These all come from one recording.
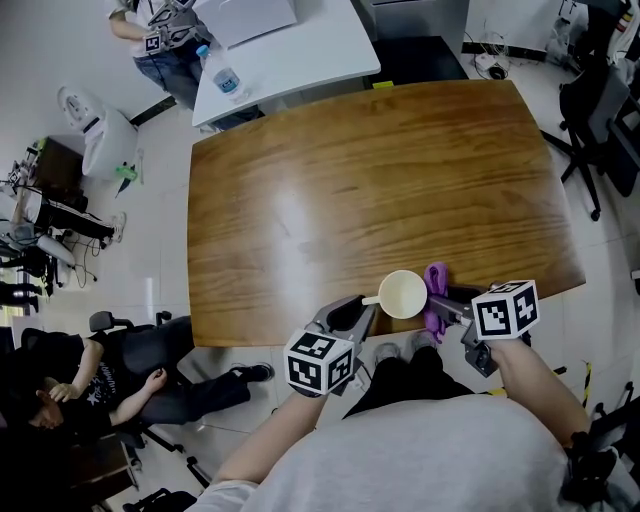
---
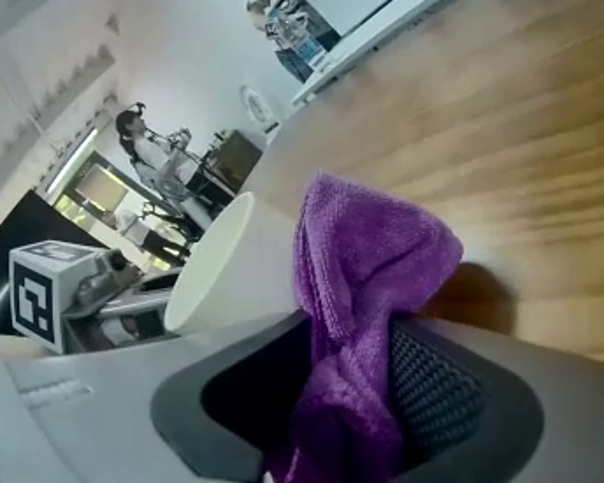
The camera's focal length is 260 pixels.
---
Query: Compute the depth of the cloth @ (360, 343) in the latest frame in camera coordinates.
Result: 9.9 cm
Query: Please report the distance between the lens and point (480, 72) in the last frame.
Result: 17.9 cm
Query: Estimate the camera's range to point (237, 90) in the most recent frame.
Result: 259.9 cm
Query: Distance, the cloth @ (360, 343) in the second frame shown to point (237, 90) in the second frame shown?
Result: 308.7 cm
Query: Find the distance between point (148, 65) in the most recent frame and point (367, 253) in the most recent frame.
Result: 417.7 cm
